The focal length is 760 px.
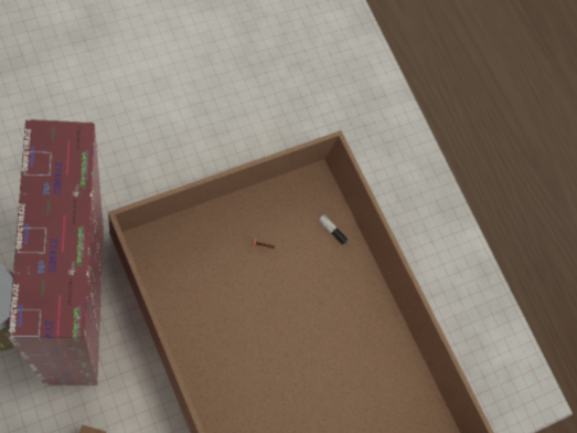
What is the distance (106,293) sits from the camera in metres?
0.888

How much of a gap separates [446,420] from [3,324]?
0.520 metres

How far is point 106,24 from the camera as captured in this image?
39.67 inches

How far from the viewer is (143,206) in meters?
0.861

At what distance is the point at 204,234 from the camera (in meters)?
0.934

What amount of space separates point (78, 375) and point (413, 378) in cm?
39.8

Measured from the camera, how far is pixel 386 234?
91.0 cm

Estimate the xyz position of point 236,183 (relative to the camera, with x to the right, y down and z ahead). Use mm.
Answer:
(-64, -40, 935)

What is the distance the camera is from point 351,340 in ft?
3.037

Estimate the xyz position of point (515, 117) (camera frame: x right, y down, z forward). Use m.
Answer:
(0.618, -0.269, 2.085)

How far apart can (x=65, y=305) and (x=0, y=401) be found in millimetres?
303

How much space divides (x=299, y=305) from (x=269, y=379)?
3.83 inches

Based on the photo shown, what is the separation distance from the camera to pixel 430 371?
930 millimetres

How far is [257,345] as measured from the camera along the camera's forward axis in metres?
0.901

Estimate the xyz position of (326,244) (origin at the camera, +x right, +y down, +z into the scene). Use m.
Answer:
(0.047, 0.036, 0.961)

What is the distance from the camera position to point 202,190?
35.48 inches
